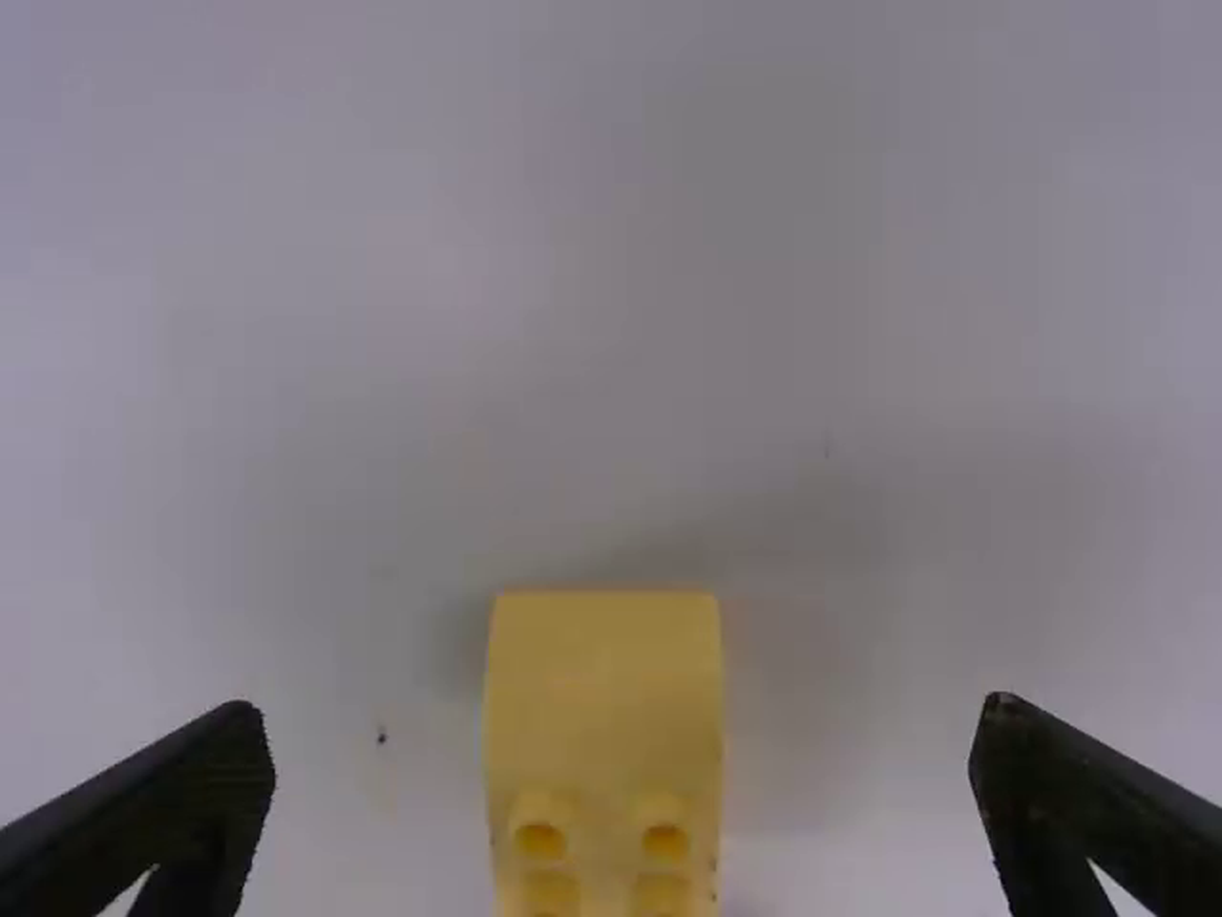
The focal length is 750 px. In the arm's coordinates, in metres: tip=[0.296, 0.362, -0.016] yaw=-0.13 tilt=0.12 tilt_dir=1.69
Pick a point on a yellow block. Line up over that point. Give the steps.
Yellow block: pixel (604, 698)
Going straight down, the gripper lands at: (618, 741)
Error right in the image ~ -0.002 m
Error up in the image ~ 0.008 m
Image right, in the arm's axes = (cos(yaw), sin(yaw)) = (cos(-0.13), sin(-0.13)) = (0.992, -0.130)
Image up, in the arm's axes = (-sin(yaw), cos(yaw)) = (0.130, 0.992)
Move = error right * image right + error up * image up = -0.002 * (0.992, -0.130) + 0.008 * (0.130, 0.992) = (-0.001, 0.008) m
Goal = tip + move = (0.296, 0.362) + (-0.001, 0.008) = (0.295, 0.370) m
Length of the move = sqrt((-0.001)**2 + 0.008**2) = 0.008 m
Lined up to begin with (within 0.02 m)? 0.008 < 0.02, so yes
